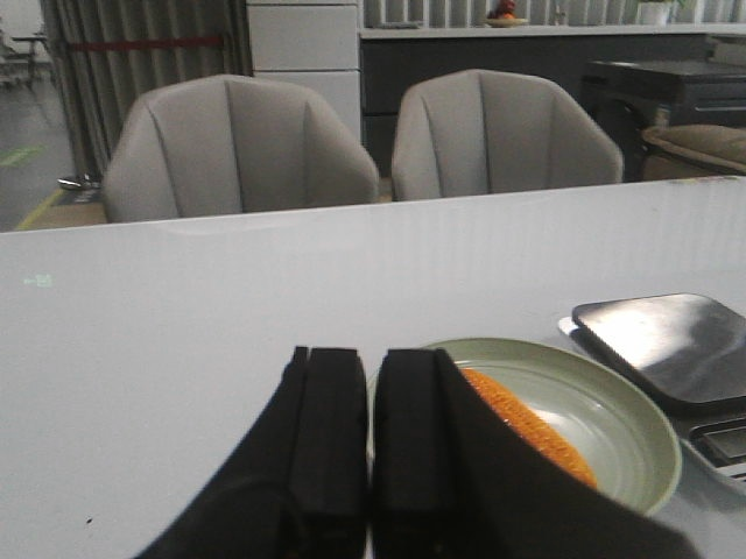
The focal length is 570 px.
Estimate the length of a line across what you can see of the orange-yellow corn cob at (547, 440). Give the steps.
Physical size ≈ 11.5 cm
Endpoints: (463, 368), (596, 483)
Size in pixels = √((596 − 463)² + (483 − 368)²) = 176 px
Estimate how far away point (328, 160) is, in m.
1.095
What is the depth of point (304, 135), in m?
1.112
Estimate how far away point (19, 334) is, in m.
0.541
